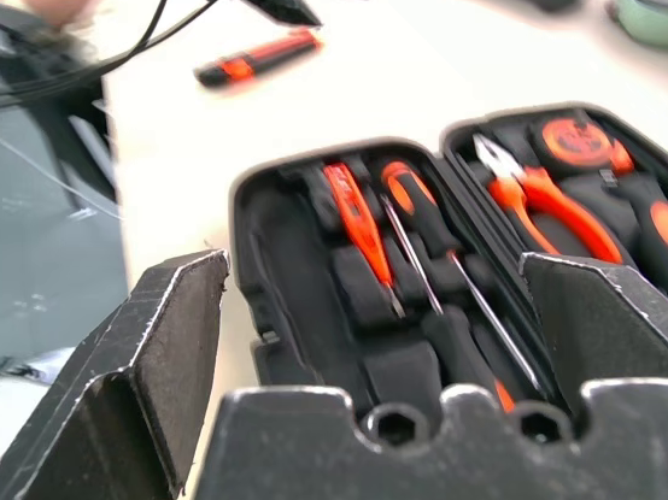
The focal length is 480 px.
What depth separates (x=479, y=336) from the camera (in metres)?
0.24

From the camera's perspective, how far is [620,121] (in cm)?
33.7

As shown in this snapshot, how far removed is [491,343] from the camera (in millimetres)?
241

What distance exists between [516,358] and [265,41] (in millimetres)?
438

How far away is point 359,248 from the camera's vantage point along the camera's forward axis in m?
0.28

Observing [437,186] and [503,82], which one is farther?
[503,82]

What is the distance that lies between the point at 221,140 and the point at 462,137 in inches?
7.63

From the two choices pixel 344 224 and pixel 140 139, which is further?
pixel 140 139

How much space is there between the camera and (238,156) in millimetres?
383

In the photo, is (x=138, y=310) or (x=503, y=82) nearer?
(x=138, y=310)

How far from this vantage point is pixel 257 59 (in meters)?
0.47

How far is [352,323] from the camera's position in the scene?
0.835ft

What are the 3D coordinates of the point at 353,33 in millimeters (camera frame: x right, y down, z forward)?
(23, -242, 533)

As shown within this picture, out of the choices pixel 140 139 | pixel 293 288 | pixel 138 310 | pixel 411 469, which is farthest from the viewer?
pixel 140 139

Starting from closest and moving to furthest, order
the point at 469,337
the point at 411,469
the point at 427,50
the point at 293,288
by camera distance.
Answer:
the point at 411,469
the point at 469,337
the point at 293,288
the point at 427,50

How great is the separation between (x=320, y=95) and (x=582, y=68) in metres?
0.26

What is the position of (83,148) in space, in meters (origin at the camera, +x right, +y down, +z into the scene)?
(-0.543, -0.221, 1.051)

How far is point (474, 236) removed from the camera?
27.9 centimetres

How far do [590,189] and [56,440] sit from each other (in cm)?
31.7

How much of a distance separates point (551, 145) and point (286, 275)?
0.661 feet

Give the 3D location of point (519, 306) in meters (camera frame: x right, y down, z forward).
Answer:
(0.097, 0.029, 0.246)

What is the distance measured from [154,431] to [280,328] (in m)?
0.17

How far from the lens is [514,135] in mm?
345
